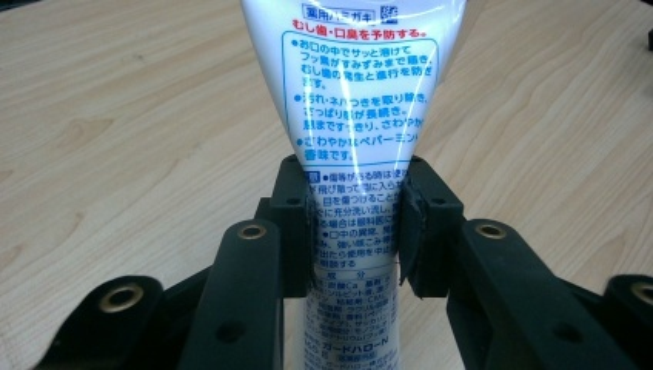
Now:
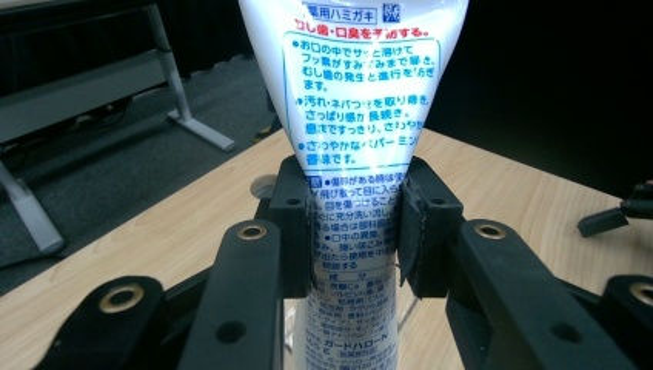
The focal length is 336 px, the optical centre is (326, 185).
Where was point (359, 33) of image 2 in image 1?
moved
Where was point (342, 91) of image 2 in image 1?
moved
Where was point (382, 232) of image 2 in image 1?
moved
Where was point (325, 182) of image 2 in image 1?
moved
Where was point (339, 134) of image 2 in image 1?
moved
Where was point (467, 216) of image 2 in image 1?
[527, 16]
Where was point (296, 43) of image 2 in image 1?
moved
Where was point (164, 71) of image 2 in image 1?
out of view
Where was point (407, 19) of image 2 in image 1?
moved
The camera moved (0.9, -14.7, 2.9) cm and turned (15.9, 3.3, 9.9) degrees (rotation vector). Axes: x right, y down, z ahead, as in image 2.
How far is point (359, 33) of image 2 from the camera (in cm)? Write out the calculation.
In image 1: it moved, so can't triangulate
Depth ≈ 8.2 cm
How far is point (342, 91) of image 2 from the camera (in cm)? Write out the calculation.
In image 1: it moved, so can't triangulate
Depth ≈ 8.6 cm
